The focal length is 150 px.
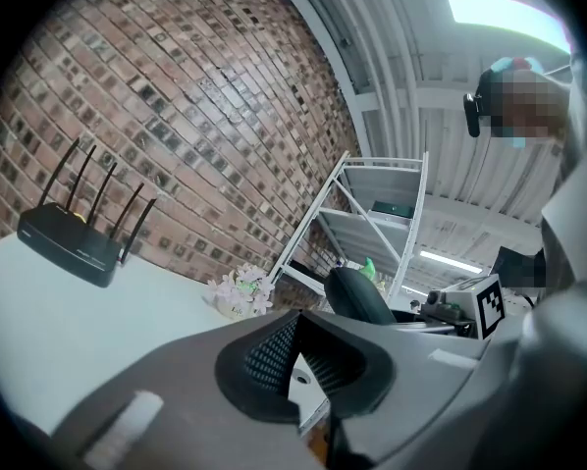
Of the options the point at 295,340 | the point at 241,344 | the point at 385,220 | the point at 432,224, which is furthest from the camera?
the point at 432,224

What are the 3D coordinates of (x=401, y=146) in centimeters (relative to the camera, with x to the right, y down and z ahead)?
(110.6, -91.6, 117.9)

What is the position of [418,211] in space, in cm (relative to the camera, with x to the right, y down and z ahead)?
(58.3, -11.2, 56.2)

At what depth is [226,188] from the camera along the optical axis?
56.0 cm

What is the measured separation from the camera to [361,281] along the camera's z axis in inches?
6.43

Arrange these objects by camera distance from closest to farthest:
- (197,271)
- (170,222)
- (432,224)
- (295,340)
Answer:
1. (295,340)
2. (170,222)
3. (197,271)
4. (432,224)

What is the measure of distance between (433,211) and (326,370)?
8.889ft

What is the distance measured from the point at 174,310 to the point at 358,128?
1811mm

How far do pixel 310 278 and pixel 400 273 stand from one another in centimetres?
41.2

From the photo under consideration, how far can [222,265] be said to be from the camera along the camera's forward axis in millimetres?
629

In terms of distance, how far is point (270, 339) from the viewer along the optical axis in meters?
0.066

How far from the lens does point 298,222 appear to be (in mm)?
929

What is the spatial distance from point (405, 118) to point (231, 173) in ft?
5.306

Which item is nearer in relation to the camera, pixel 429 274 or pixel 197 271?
pixel 197 271

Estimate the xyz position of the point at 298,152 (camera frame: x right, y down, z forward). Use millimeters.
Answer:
(29, -470, 779)

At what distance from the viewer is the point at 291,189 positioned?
81.3 centimetres

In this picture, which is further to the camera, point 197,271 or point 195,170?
point 197,271

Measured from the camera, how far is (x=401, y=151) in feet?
4.012

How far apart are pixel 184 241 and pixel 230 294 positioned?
27.9 cm

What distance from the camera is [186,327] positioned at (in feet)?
0.933

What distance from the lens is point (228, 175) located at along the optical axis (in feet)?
1.802

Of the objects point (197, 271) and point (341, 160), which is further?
point (341, 160)

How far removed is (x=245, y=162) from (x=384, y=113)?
136.8 cm
